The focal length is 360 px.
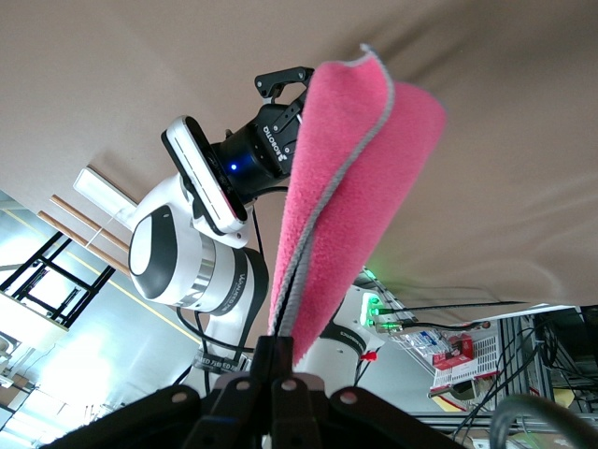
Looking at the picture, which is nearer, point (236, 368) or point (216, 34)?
point (236, 368)

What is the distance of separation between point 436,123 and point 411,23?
0.325 metres

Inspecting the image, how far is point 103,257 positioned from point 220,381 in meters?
1.106

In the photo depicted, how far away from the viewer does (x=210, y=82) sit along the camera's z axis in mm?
592

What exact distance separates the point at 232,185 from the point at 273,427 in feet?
0.951

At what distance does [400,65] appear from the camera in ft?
1.590

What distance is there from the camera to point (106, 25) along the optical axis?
57.5 centimetres

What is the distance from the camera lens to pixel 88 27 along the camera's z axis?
1.927 feet

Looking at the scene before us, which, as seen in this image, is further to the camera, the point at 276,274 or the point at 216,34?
the point at 216,34

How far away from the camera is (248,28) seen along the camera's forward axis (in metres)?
0.511

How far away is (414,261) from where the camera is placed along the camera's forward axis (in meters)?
0.747

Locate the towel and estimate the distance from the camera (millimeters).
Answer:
[345,186], 176 millimeters

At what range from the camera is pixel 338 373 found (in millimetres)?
746

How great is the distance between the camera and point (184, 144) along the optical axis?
1.115 feet

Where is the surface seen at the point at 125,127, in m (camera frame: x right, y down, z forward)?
(-0.352, -0.197, 0.719)

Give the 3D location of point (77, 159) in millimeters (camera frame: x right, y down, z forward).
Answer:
(-524, -155, 838)

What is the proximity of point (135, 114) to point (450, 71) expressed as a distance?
22.00 inches

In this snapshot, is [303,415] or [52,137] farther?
[52,137]
